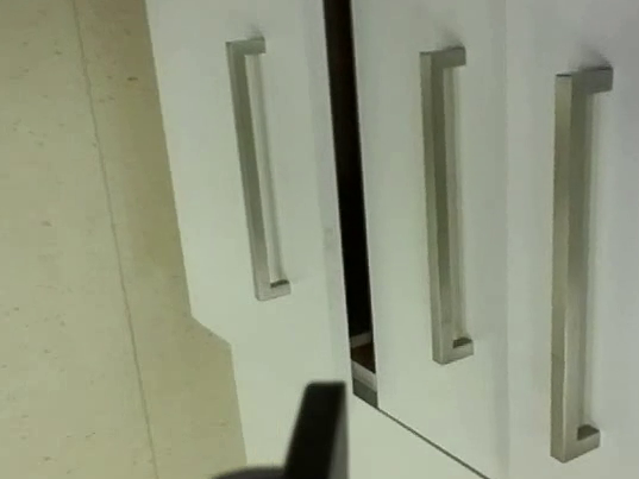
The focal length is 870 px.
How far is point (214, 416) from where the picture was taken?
The estimated depth of point (214, 416) from the camera is 135.2 centimeters.
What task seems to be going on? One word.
Opening or closing; a still photo can't show which.
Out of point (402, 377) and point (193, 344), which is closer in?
Measured from the camera, the closer of point (402, 377) and point (193, 344) is point (402, 377).
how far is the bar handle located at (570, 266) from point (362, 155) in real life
Measured point to point, point (362, 155) and the bar handle located at (570, 266) are 31.9 centimeters apart.
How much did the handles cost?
Can't tell from the photo.
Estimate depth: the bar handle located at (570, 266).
The photo places the bar handle located at (570, 266) at a depth of 49.2 centimeters.
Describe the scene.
White drawers with metal bar handles appear sideways in the view, and one of them is slightly open with a dark gap showing. A beige speckled surface with a thin seam is on the left. A blurry dark shape, probably part of the gripper, sticks up from the bottom edge.
